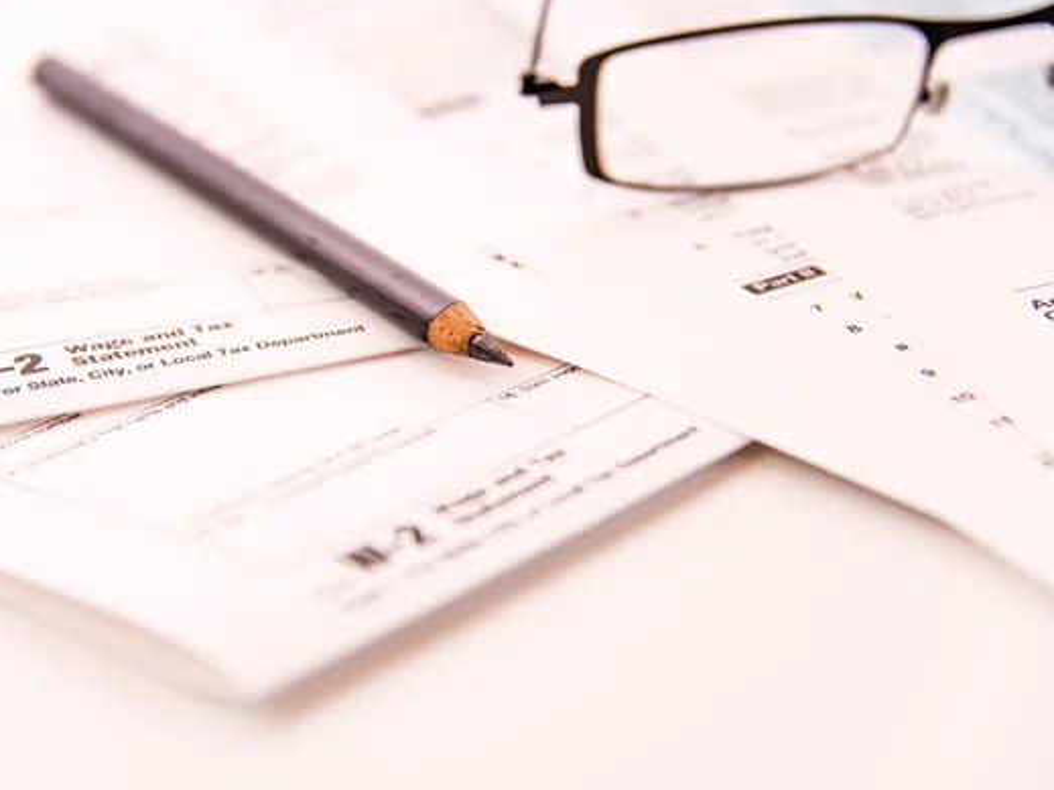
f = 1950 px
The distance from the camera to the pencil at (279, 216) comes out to twenty-seven centimetres.
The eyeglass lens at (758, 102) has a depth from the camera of thirty-one centimetres.
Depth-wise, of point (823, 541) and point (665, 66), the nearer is point (823, 541).
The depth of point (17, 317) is twenty-five centimetres.
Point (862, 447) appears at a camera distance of twenty-three centimetres.
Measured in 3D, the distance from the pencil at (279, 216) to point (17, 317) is four centimetres.
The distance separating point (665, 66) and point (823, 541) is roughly eleven centimetres.
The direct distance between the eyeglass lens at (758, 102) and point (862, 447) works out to nine centimetres.
